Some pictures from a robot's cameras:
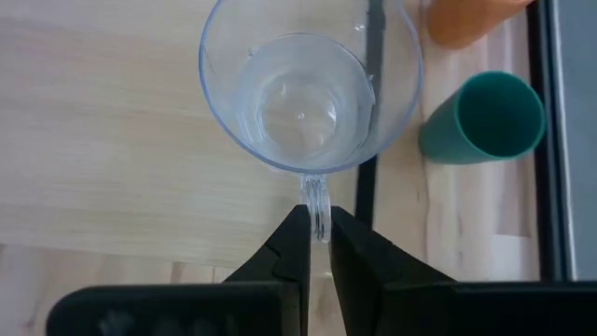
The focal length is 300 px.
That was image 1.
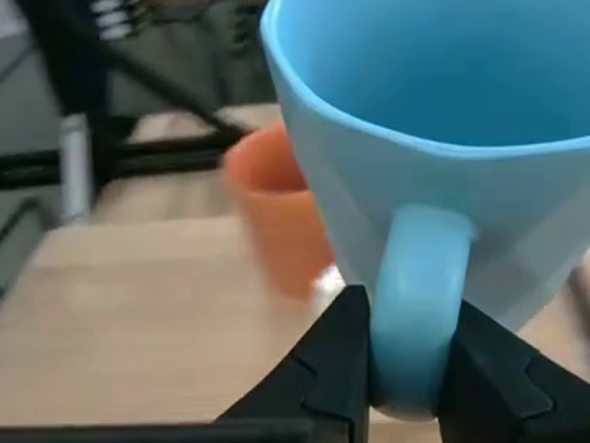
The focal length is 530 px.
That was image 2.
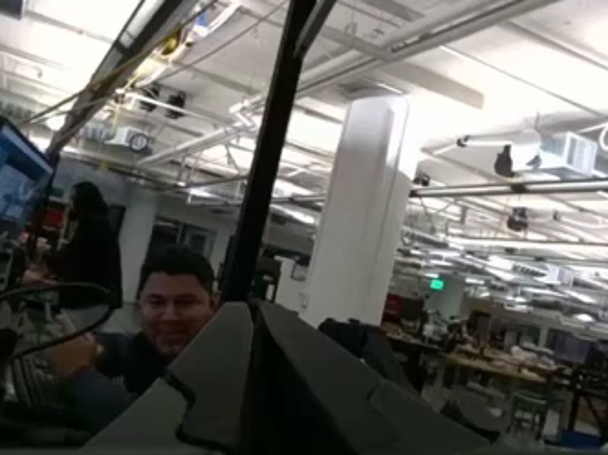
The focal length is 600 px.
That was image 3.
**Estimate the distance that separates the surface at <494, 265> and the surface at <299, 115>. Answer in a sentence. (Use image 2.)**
The distance separating the surface at <494, 265> and the surface at <299, 115> is roughly 1.8 inches.

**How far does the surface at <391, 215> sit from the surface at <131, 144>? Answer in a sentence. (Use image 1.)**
From the surface at <131, 144> to the surface at <391, 215> it is 12.0 inches.

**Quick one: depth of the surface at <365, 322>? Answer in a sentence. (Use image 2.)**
Along the camera's viewing axis, the surface at <365, 322> is 3.4 inches out.

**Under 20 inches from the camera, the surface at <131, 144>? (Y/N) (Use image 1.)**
Y

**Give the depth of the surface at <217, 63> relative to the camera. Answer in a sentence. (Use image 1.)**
Seen from the camera, the surface at <217, 63> lies at a depth of 6.7 inches.

